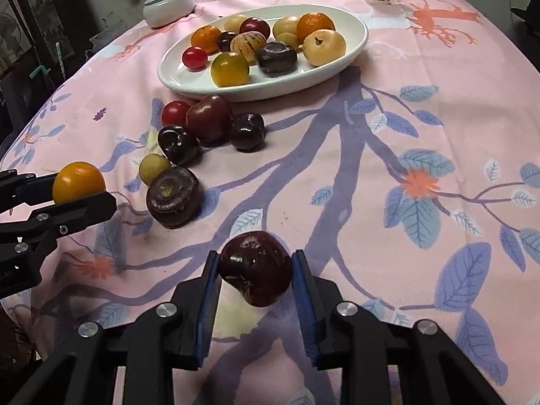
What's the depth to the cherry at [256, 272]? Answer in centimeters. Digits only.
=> 10.2
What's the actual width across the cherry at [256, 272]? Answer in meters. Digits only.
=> 0.031
